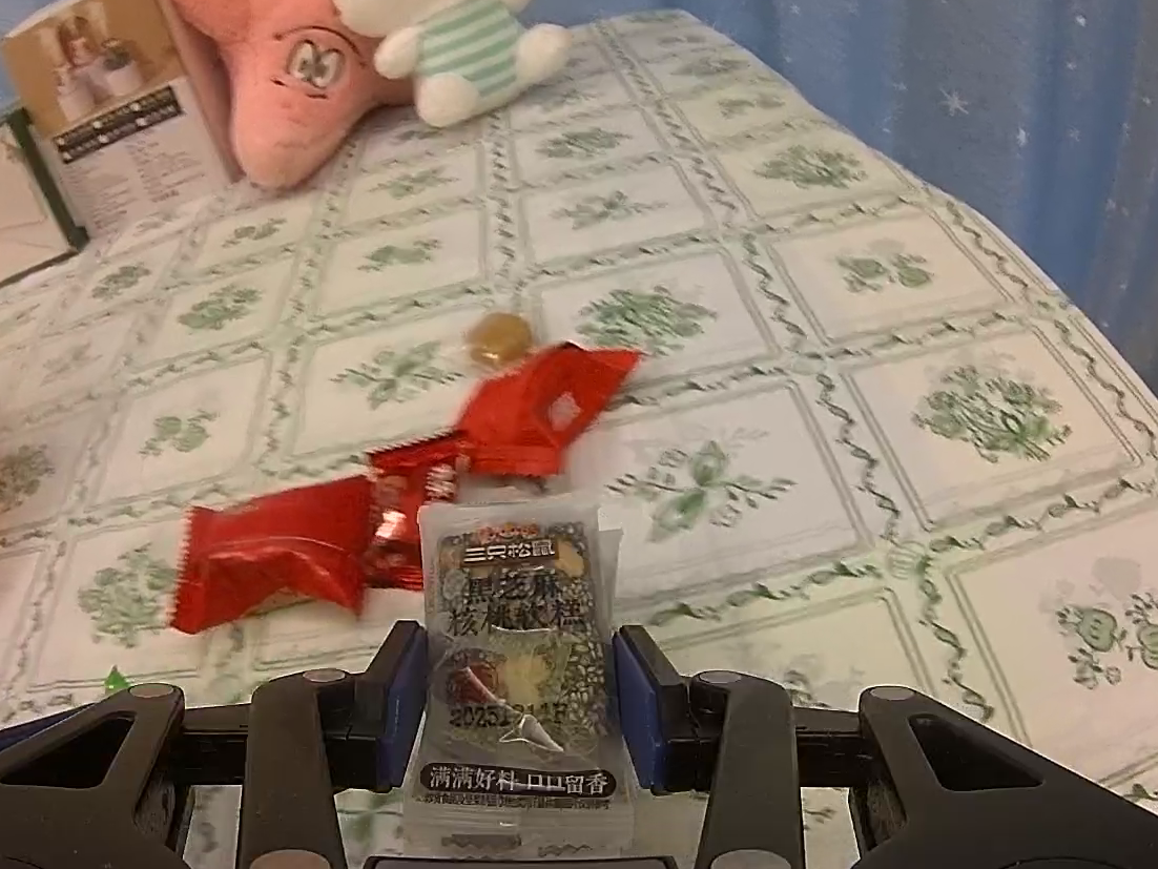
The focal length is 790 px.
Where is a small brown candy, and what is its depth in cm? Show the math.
Pixel: (500, 337)
Edges: (469, 353), (529, 324)
Size in the image = sqrt((529 - 469)^2 + (353 - 324)^2) = 67 px
True size: about 2.6 cm
Distance from the camera = focal length * true size / size in the image = 790 * 2.6 / 67 = 30.7 cm
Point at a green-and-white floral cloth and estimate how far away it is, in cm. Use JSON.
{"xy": [868, 460], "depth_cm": 22.6}
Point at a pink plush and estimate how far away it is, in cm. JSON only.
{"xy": [302, 76], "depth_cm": 47.8}
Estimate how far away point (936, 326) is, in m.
0.259
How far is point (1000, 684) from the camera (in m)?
0.165
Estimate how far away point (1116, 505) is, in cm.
18.7
